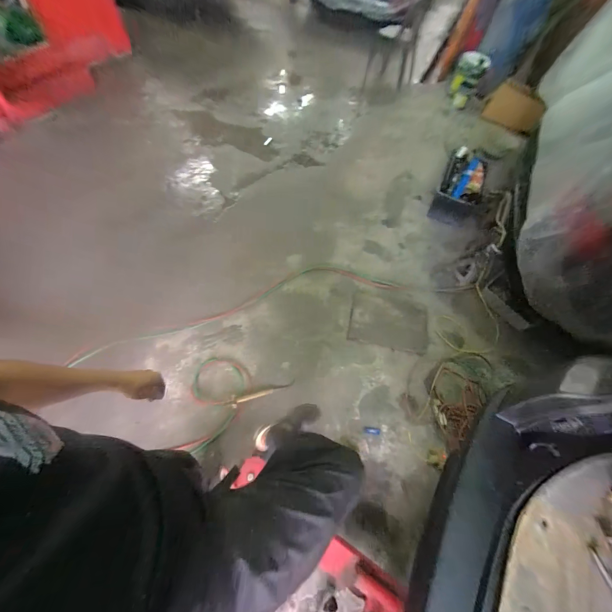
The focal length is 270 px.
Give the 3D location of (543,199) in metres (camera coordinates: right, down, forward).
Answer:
(1.054, -0.473, 1.207)

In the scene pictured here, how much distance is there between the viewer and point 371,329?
4.994ft

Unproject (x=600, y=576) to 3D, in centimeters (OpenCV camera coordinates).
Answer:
(55.6, 50.9, 51.2)

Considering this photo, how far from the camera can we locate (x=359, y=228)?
1.777 metres

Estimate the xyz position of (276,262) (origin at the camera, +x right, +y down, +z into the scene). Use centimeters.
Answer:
(-20.0, -29.5, 183.9)

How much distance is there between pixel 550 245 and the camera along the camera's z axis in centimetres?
120.2

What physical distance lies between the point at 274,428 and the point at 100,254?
1.881 meters

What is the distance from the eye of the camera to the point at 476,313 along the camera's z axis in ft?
5.317

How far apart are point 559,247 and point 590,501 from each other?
105.4 centimetres

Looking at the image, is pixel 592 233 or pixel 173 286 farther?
pixel 173 286

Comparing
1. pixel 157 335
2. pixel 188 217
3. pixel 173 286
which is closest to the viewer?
pixel 157 335

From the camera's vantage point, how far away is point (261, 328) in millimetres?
1531

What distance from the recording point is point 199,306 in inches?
71.16

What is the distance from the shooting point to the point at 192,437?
1.220m

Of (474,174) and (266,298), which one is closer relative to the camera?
(266,298)

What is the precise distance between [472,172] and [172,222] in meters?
2.233

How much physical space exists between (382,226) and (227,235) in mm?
1105

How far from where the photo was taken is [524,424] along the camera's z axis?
2.090 feet

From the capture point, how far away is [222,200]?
2.061 meters

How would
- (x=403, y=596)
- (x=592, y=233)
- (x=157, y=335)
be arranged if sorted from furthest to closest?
1. (x=157, y=335)
2. (x=592, y=233)
3. (x=403, y=596)

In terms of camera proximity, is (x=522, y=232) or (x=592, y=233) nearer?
(x=592, y=233)

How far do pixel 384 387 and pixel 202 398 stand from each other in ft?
2.950

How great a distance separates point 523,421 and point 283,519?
0.583 m
